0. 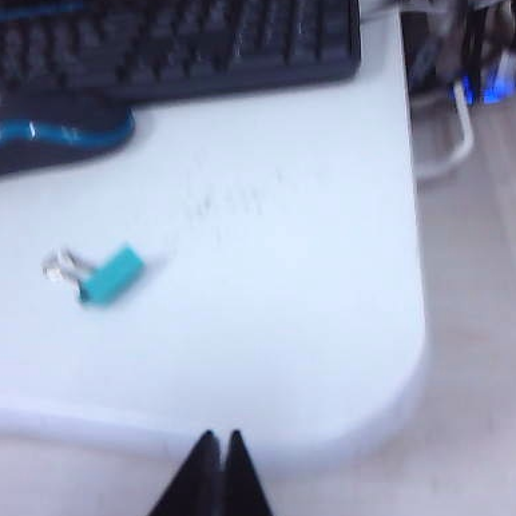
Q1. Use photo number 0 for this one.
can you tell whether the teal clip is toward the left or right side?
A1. Left.

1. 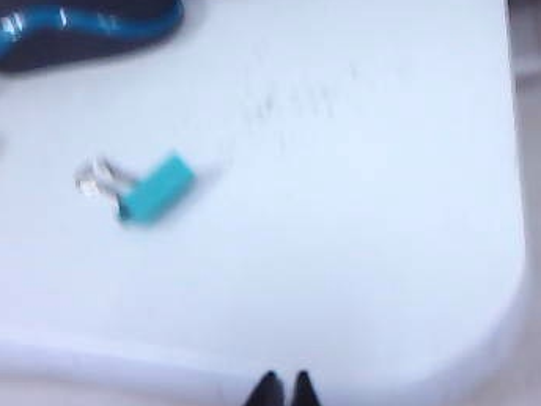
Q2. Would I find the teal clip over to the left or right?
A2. Left.

